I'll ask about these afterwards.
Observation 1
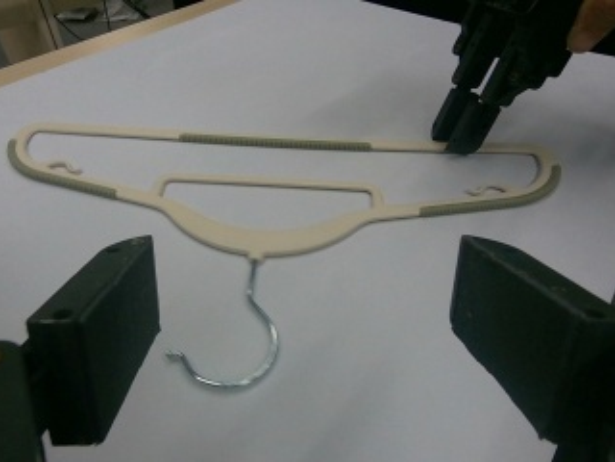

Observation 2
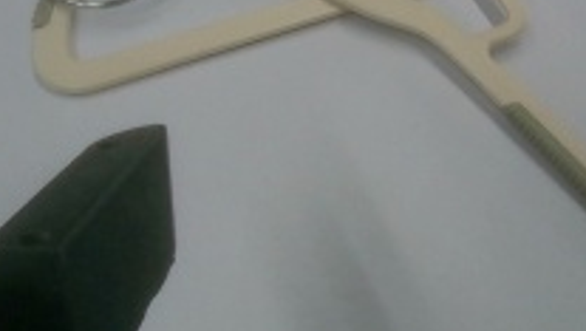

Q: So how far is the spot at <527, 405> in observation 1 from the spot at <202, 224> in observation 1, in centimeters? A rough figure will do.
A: 21
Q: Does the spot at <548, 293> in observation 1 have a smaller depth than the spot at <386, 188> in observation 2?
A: Yes.
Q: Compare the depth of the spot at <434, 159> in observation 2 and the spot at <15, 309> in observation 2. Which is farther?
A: spot at <434, 159> in observation 2
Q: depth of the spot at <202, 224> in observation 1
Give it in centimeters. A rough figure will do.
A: 26
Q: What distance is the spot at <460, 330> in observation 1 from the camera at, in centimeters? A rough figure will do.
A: 10
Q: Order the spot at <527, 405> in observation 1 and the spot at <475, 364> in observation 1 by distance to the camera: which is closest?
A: spot at <527, 405> in observation 1
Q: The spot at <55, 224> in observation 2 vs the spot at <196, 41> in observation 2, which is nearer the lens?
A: spot at <55, 224> in observation 2
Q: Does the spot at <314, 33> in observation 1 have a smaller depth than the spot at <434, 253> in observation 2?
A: No.
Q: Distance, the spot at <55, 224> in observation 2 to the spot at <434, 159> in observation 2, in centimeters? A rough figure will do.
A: 14
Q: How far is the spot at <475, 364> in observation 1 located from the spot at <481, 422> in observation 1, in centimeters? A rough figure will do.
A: 3
